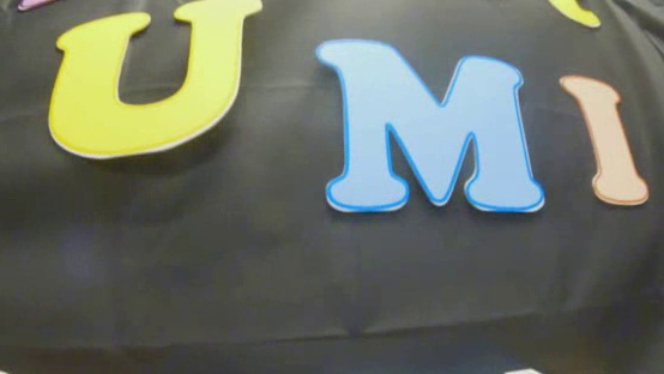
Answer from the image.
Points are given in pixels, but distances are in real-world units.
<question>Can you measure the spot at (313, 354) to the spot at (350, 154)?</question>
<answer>31.0 centimeters</answer>
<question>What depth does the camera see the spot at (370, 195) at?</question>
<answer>51.9 centimeters</answer>
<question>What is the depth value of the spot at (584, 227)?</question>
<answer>57.0 centimeters</answer>
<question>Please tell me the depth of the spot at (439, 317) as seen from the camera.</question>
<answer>48.9 centimeters</answer>
